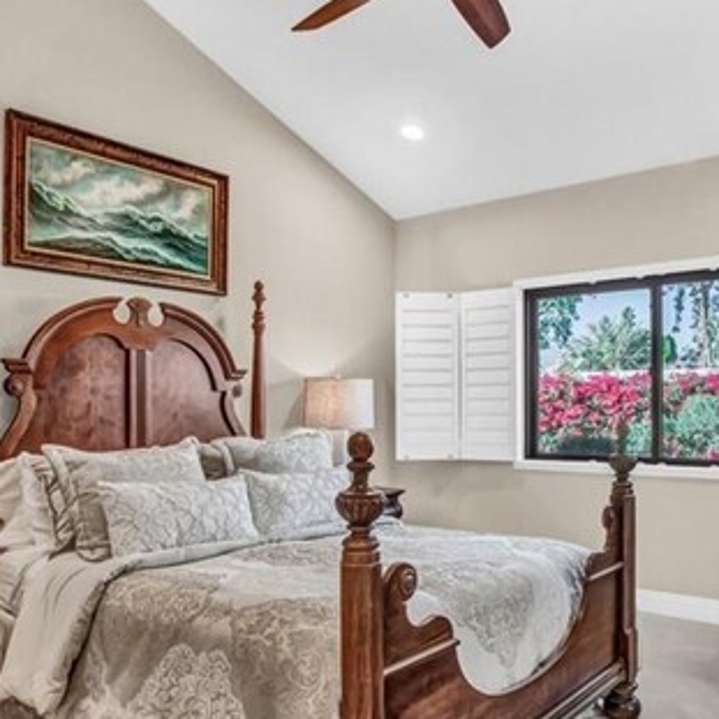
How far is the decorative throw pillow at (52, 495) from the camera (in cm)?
292.6
